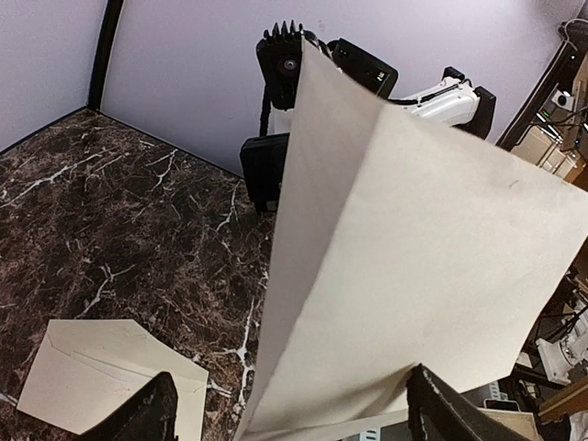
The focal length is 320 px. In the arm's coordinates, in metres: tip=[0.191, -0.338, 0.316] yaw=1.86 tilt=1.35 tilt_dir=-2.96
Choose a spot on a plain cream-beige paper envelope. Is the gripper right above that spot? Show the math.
Plain cream-beige paper envelope: at (447, 271)
Where the gripper would land: (293, 389)
Gap right in the picture ≈ 0.021 m
Gap up in the picture ≈ 0.012 m
Picture right, in the arm's axes = (cos(yaw), sin(yaw)) = (cos(1.86), sin(1.86)) = (-0.285, 0.958)
Picture up, in the arm's axes = (-sin(yaw), cos(yaw)) = (-0.958, -0.285)
Move = gap right · picture right + gap up · picture up = 0.021 · (-0.285, 0.958) + 0.012 · (-0.958, -0.285) = (-0.017, 0.017) m
Target = tip + move = (0.191, -0.338) + (-0.017, 0.017) = (0.174, -0.321) m
Length of the move = √((-0.017)² + 0.017²) = 0.024 m
Lined up (within 0.02 m)? 0.024 ≥ 0.02, so no
